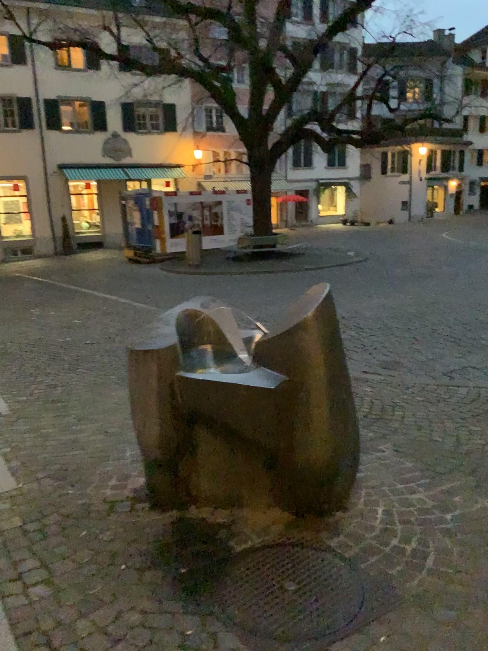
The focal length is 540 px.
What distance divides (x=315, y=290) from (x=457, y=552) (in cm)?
137

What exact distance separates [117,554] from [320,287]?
155cm

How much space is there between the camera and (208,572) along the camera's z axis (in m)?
2.34

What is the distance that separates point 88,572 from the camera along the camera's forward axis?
2293 mm

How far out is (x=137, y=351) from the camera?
272cm

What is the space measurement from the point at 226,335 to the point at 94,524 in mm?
1216

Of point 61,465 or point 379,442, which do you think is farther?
point 379,442

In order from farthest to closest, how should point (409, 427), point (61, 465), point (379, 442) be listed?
point (409, 427), point (379, 442), point (61, 465)

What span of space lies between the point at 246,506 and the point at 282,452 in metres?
0.43

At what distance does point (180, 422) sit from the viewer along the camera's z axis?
9.11 feet

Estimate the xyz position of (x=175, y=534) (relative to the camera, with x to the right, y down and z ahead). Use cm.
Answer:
(-33, 106, 262)

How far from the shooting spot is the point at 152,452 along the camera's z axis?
280 centimetres

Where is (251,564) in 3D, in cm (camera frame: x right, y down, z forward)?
(4, 110, 239)

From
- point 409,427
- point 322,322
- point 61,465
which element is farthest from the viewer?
point 409,427

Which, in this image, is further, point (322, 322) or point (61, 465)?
point (61, 465)

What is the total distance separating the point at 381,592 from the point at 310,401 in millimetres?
837

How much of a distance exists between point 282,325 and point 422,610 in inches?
53.1

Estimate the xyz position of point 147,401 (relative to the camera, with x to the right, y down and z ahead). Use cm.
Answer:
(-48, 42, 272)

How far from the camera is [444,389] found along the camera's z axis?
4898mm

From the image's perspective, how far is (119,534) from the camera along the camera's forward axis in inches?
102

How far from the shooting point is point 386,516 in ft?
9.06

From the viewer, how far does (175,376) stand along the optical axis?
8.89 ft

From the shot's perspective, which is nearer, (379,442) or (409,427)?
(379,442)
